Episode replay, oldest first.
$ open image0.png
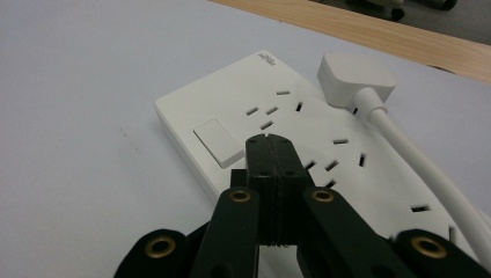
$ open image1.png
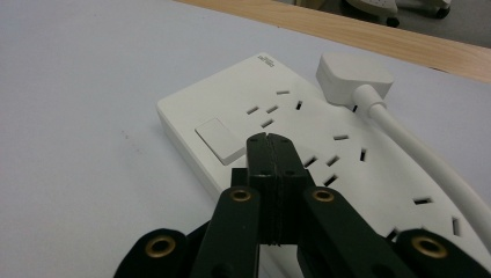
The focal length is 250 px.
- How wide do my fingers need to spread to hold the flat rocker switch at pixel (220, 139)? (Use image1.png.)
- Close to 1.3 cm.
